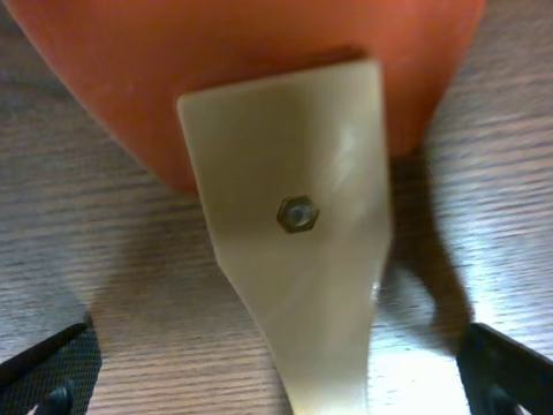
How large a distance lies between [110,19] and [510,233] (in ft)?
0.326

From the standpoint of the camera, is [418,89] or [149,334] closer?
[418,89]

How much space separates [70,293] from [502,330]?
11.2 centimetres

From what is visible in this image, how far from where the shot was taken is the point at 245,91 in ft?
0.210

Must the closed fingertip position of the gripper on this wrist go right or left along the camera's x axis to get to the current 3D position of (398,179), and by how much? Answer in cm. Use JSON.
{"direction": "right", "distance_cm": 2.9}

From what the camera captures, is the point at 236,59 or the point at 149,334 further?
the point at 149,334

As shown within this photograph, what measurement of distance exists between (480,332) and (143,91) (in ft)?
0.296

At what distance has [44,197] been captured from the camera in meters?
0.085

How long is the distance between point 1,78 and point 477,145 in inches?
4.06

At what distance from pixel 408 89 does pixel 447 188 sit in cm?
2.5

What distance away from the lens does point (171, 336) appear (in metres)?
0.098

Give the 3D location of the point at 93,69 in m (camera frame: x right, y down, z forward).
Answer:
(-0.037, -0.028, 0.074)

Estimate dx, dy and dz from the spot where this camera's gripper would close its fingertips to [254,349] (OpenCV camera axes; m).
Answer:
(-0.005, 0.003, 0.005)

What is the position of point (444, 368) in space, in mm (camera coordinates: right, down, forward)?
(46, 44, 102)

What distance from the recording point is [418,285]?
9.4cm

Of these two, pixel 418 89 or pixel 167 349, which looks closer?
pixel 418 89

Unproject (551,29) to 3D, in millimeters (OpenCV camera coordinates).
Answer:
(56, -36, 76)

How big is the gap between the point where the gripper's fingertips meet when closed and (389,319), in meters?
0.031

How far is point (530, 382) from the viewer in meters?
0.067

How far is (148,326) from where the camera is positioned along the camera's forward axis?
97mm

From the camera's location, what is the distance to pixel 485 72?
0.256 feet

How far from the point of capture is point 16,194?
0.085 meters

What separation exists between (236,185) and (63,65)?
4.3 centimetres

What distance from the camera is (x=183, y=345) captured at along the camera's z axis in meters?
0.099
